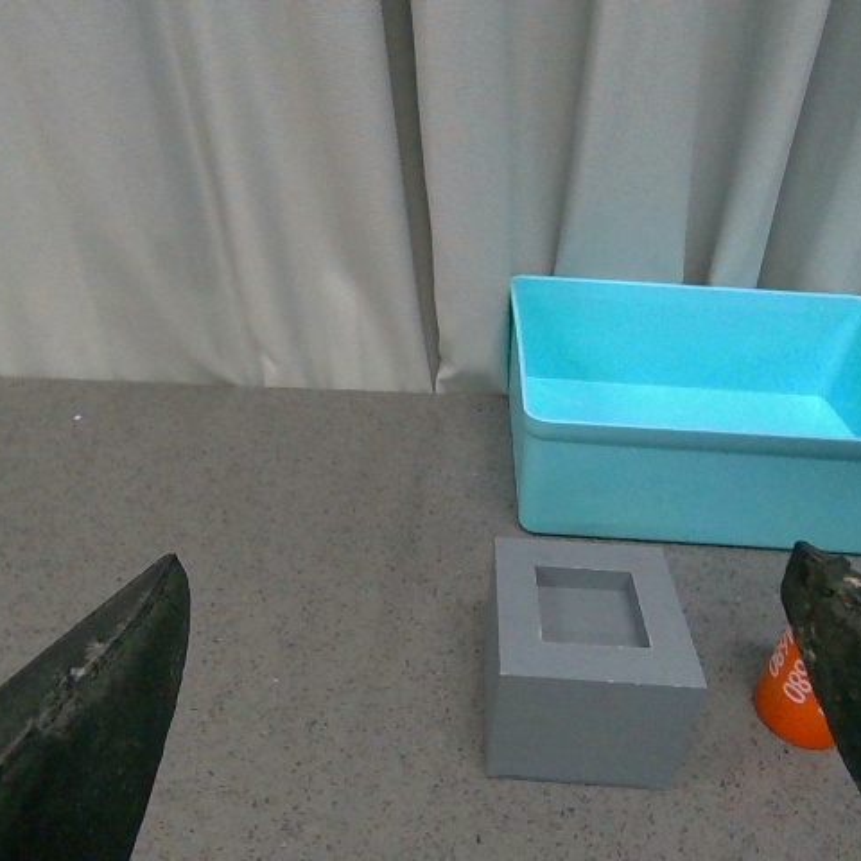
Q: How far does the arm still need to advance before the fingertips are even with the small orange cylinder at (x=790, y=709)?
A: 0.171 m.
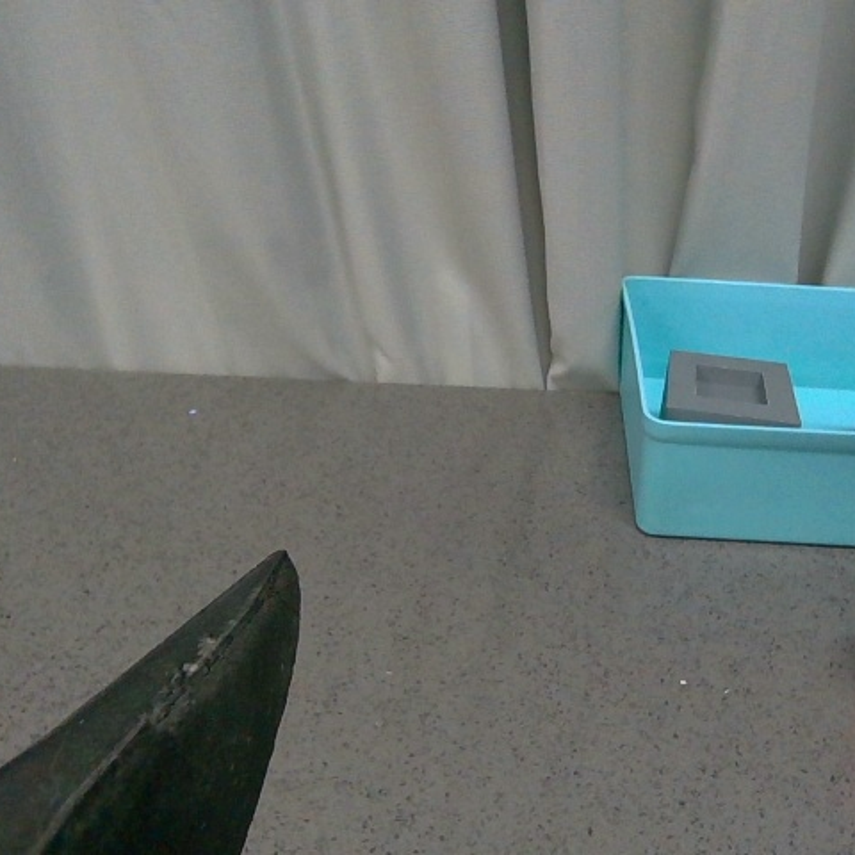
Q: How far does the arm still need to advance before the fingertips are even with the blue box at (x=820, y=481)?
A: 0.305 m.
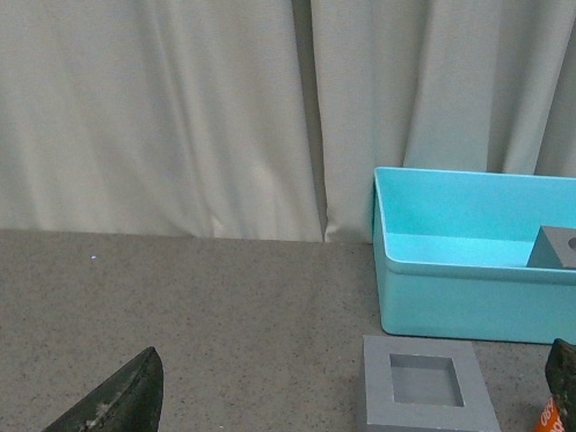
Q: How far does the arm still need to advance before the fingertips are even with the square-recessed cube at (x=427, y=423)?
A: 0.143 m.
